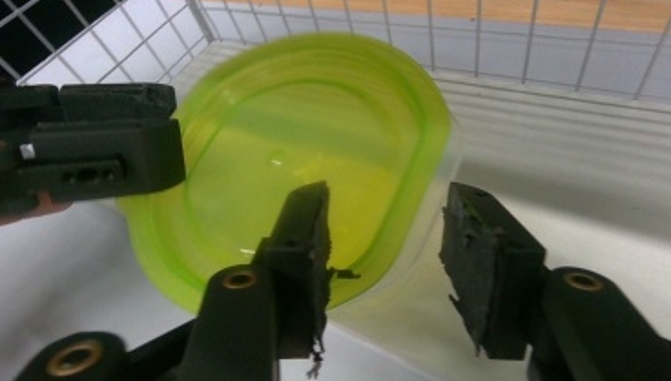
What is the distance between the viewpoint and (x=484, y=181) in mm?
178

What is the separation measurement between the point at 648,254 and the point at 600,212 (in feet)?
0.073

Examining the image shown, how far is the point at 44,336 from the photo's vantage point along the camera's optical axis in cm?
20.6

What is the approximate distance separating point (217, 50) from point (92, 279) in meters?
0.187

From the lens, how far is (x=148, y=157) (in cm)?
10.2

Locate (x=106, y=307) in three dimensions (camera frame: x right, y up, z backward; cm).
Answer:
(-11.9, -6.1, -20.7)

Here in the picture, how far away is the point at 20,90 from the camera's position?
153 mm

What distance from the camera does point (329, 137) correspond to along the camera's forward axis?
14.8 cm

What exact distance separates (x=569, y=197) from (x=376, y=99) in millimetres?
93

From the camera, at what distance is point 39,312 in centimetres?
21.7

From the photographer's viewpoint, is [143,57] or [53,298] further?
[143,57]

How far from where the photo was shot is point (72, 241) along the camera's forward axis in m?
0.244

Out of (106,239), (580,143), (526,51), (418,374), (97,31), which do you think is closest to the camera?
(418,374)

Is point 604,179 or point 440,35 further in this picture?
point 440,35

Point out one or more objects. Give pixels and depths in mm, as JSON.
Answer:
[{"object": "tub", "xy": [299, 126], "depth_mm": 153}]

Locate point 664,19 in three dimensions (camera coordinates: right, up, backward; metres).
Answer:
(0.219, 0.114, -0.258)

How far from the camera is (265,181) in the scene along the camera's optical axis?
14.6cm

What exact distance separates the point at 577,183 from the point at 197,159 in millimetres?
156
